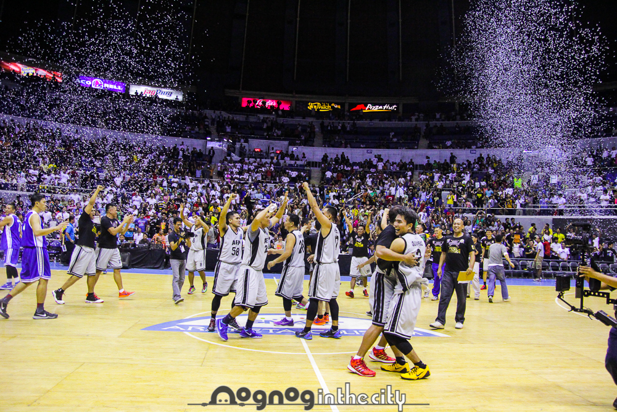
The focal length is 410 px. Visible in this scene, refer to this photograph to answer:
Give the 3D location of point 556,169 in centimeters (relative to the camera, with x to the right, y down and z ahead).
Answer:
(1473, -216, 2455)

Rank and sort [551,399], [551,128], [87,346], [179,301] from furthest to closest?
[551,128], [179,301], [87,346], [551,399]

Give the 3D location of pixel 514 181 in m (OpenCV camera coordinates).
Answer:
(11.95, -1.43, 23.97)

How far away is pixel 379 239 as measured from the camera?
16.7 ft

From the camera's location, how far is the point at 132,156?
25.8m

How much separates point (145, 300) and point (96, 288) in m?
2.46

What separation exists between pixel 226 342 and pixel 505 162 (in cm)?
2518

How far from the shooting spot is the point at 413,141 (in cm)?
3250

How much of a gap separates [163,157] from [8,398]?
945 inches

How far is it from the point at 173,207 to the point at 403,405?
17235 mm

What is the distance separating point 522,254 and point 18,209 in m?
21.2

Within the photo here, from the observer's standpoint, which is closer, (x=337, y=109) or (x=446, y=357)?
(x=446, y=357)

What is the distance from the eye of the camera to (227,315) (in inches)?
245

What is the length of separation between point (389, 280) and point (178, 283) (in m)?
5.59

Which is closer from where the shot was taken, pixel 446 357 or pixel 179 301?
pixel 446 357

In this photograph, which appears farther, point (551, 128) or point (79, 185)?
point (551, 128)

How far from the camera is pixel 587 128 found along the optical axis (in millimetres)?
27344

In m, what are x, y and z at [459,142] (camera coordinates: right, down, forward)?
(11.33, -4.76, 30.89)

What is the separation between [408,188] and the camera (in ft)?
82.0

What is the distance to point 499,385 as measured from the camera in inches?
184

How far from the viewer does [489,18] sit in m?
27.7

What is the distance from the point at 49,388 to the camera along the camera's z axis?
4.04 meters

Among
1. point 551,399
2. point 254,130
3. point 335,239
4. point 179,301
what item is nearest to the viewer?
point 551,399
